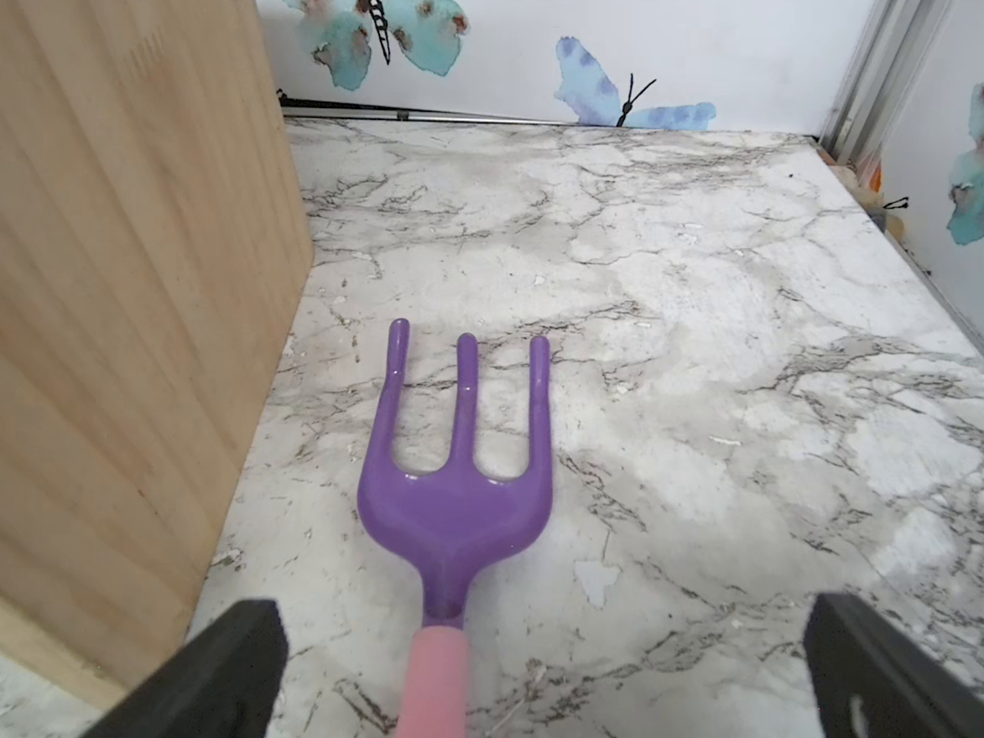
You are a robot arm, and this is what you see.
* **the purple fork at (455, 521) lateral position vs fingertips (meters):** left by 0.031
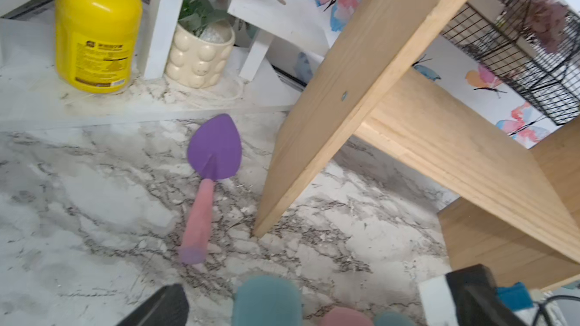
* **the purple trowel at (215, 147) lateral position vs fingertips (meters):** left by 0.148
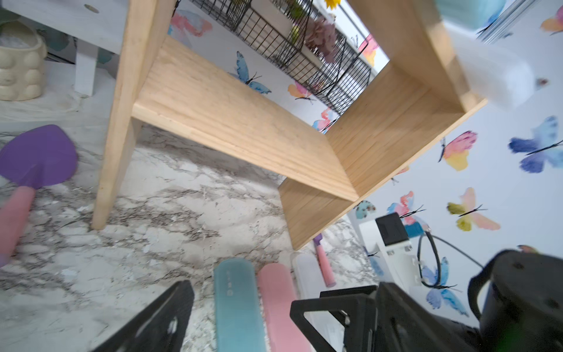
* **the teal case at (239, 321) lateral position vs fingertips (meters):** left by 0.071
